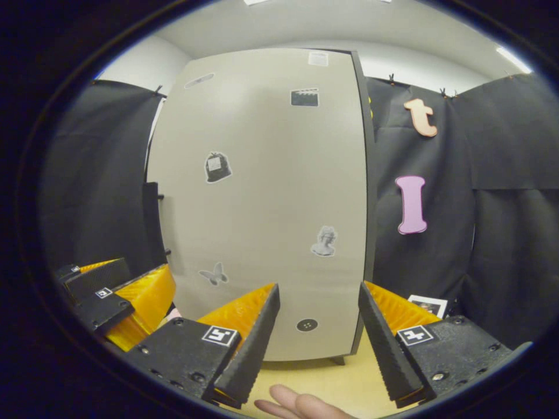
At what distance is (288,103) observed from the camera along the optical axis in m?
0.265

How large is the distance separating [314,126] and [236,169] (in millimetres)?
135

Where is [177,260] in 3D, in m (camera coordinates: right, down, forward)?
(-0.186, 0.095, 0.297)

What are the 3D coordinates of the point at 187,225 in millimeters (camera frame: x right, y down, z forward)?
(-152, 26, 290)

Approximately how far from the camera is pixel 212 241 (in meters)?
0.289

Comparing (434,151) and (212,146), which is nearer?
(212,146)

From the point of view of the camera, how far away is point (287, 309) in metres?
0.292

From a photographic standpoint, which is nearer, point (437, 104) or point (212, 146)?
point (212, 146)

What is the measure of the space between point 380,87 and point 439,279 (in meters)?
1.319

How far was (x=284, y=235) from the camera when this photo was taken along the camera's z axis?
0.278 meters

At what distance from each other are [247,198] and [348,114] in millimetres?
215

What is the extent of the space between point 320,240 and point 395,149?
82.8 centimetres

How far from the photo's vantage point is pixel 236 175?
278 mm

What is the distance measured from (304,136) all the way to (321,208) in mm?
123

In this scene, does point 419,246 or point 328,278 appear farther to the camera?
point 419,246

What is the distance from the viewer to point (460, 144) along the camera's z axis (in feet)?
2.196

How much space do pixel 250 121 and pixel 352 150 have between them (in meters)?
0.164

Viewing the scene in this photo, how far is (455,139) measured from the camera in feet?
2.239

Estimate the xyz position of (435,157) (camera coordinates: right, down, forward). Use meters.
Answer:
(0.793, -0.343, 0.727)

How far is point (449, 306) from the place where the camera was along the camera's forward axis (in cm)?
63.6

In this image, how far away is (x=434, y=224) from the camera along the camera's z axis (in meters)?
0.713
